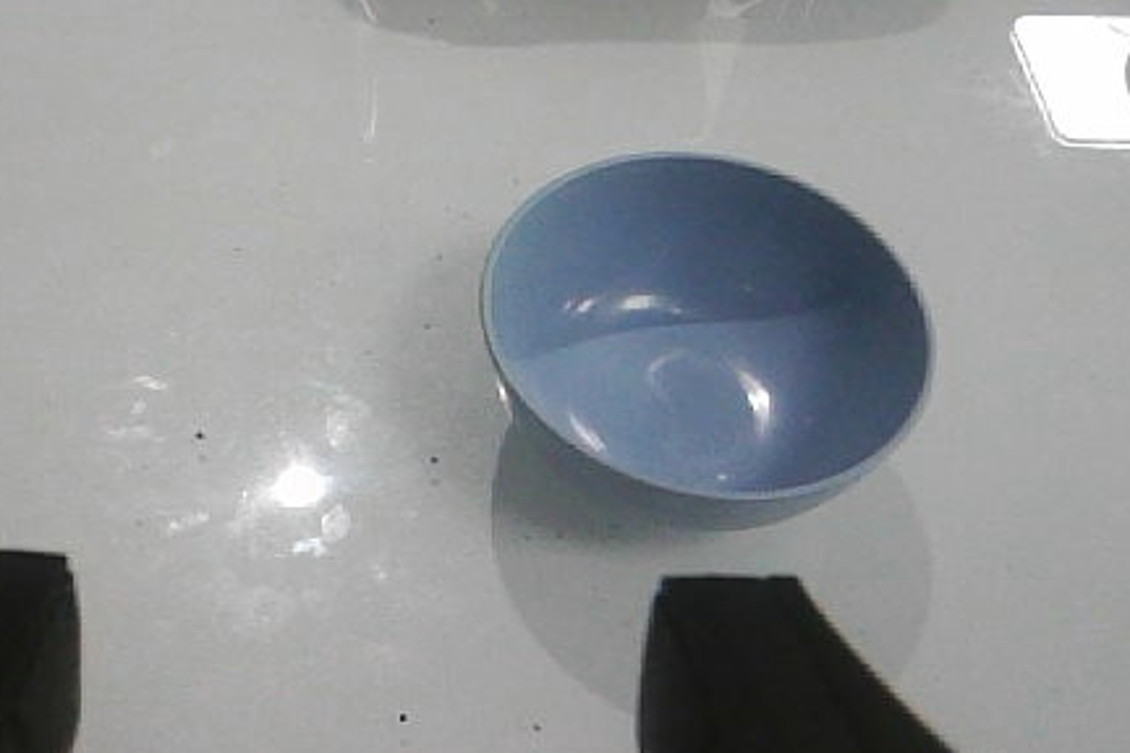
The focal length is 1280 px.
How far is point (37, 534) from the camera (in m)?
0.404
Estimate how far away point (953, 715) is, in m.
0.370
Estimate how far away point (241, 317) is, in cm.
45.7
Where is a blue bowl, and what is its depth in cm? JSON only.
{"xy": [697, 320], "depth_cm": 45.1}
